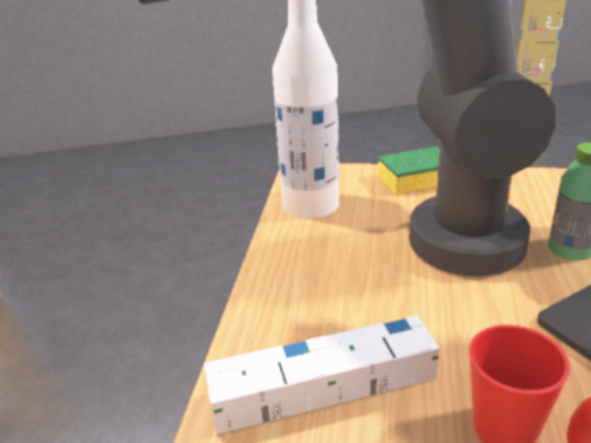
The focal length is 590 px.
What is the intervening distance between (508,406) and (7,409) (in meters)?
1.39

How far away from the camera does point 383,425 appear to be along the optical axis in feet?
1.55

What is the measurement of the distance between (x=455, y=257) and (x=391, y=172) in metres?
0.20

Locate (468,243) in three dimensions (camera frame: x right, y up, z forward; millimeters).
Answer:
(185, -23, 623)

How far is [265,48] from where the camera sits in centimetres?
279.3

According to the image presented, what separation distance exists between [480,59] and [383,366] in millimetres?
289

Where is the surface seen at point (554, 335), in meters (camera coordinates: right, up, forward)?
(0.242, -0.106, 0.543)

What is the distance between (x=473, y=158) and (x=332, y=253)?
0.664 feet

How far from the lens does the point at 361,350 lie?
493mm

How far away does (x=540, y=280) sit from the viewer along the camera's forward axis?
2.029 feet

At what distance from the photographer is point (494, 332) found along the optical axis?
45.0 centimetres

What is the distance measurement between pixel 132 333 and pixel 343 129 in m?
1.58

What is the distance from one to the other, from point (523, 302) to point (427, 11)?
302 mm

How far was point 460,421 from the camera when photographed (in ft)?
1.54

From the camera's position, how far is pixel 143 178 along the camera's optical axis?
2.50 m

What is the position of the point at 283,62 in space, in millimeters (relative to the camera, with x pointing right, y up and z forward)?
(-14, 182, 664)

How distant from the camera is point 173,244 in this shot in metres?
2.05

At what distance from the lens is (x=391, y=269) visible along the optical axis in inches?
25.56
